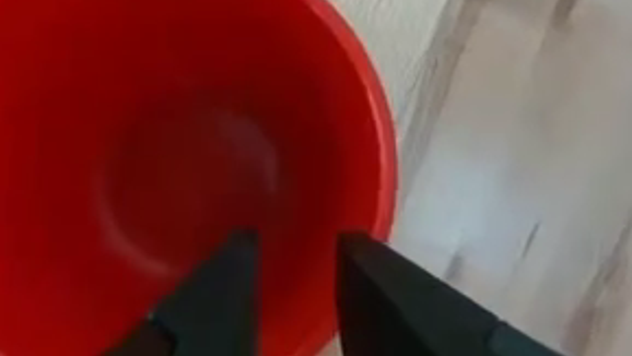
Of point (x=138, y=184) and point (x=482, y=114), the one sitting further away is point (x=482, y=114).
In terms of distance to the camera, between point (x=606, y=348) and point (x=169, y=178) the larger belongs to point (x=606, y=348).
Between point (x=578, y=156) and point (x=204, y=29), the one that comes first in depth is point (x=204, y=29).
The distance from point (x=482, y=114) to point (x=138, y=184) is 226 mm.
